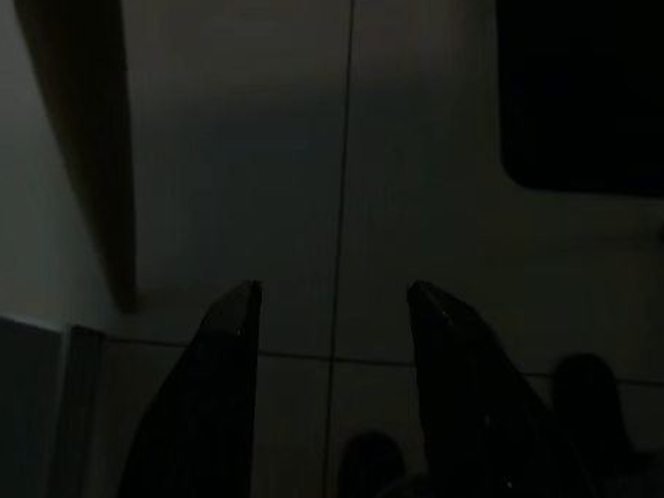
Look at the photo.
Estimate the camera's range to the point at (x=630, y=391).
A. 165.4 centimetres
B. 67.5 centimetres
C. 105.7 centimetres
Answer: B
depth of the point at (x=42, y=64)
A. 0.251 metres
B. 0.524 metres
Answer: A
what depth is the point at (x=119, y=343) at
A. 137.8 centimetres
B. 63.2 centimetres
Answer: B
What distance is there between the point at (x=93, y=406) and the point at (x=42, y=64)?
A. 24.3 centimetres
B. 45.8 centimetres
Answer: B
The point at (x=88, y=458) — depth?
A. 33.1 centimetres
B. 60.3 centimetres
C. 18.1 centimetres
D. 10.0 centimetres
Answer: B
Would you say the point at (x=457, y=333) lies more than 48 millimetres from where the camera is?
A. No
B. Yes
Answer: B
